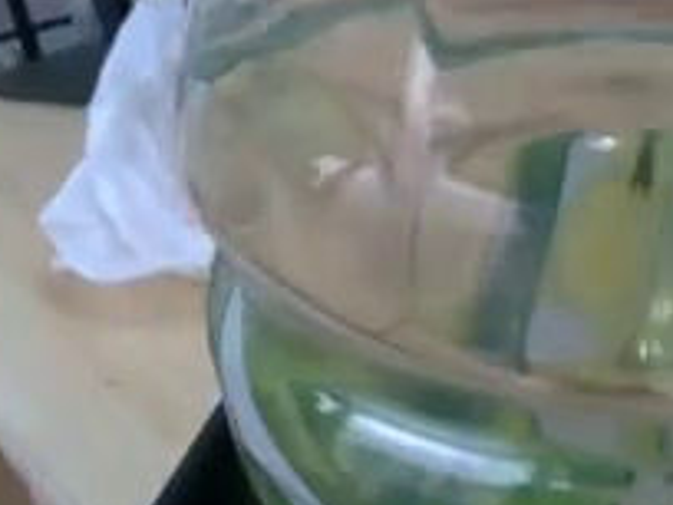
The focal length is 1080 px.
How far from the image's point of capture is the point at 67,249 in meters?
0.70

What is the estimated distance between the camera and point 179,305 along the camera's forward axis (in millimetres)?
670

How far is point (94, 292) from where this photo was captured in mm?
717

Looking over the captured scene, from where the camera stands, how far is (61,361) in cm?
63.1

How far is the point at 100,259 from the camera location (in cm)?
68.0

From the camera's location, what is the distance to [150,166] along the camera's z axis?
2.532ft

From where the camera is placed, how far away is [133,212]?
72.7 centimetres

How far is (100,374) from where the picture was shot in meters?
0.61
